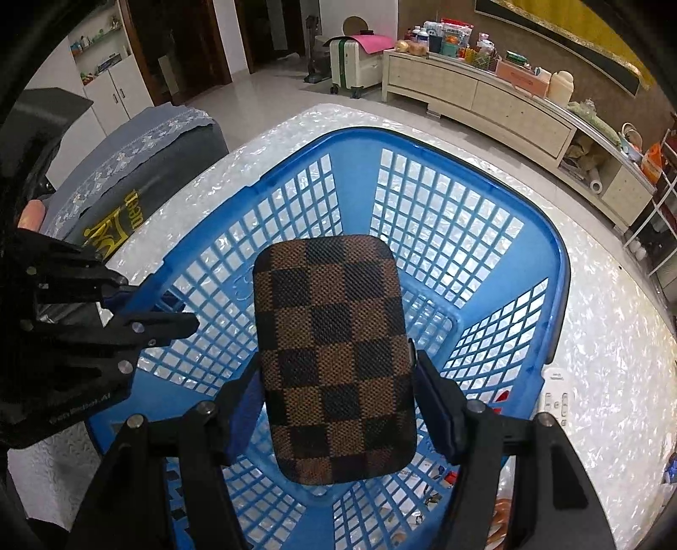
How wide does the brown-and-black checkered case measure? Answer in mm.
61
Which is more close to camera, the blue plastic basket or the long sideboard?
blue plastic basket
How far into the scene is the brown-and-black checkered case, counting from the camera? Answer in mm.
95
